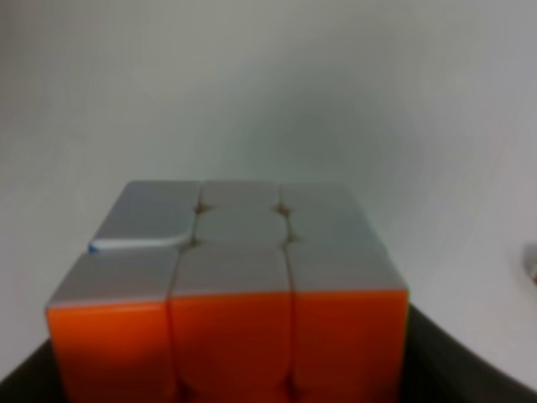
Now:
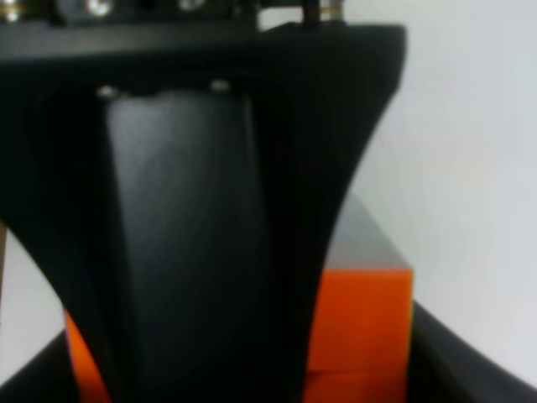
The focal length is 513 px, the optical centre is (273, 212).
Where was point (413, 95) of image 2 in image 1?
out of view
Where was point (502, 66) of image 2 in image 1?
out of view
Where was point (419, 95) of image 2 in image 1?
out of view
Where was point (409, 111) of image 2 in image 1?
out of view
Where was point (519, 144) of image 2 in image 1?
out of view
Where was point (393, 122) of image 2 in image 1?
out of view
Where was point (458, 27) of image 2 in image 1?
out of view
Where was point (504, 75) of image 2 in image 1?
out of view
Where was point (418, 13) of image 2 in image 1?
out of view
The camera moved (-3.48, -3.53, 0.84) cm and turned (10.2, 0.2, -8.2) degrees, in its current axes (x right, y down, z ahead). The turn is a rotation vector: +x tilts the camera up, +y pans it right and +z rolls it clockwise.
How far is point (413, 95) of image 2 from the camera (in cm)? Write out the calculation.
In image 1: out of view, so can't triangulate
Depth by eye: about 40.1 cm
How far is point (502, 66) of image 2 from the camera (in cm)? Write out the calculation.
In image 1: out of view, so can't triangulate
Depth by eye: about 38.8 cm
